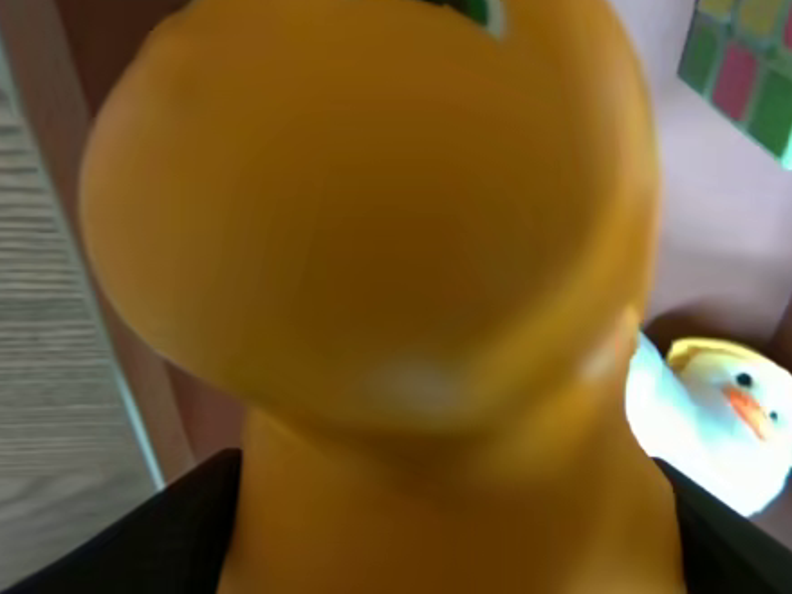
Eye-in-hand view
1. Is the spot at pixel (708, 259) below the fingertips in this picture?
No.
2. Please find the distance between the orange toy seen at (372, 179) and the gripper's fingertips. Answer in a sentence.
The Euclidean distance from the gripper fingertips to the orange toy seen at (372, 179) is 55 millimetres.
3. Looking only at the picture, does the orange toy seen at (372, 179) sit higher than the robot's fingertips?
Yes.
